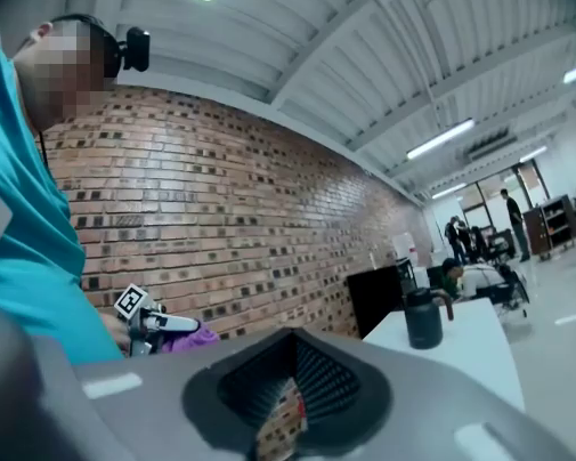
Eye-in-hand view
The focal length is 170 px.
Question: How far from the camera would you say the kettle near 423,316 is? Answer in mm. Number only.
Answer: 454

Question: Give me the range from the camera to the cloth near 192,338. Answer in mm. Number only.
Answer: 246

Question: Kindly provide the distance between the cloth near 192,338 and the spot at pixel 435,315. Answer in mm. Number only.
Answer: 718

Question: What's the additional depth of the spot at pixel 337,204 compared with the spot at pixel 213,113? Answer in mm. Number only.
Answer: 496

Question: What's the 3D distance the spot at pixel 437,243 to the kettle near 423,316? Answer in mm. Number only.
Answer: 6293

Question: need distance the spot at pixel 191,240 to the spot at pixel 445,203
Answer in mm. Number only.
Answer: 6881

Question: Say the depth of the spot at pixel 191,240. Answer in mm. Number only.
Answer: 714

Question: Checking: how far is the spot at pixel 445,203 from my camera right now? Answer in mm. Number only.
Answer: 4521

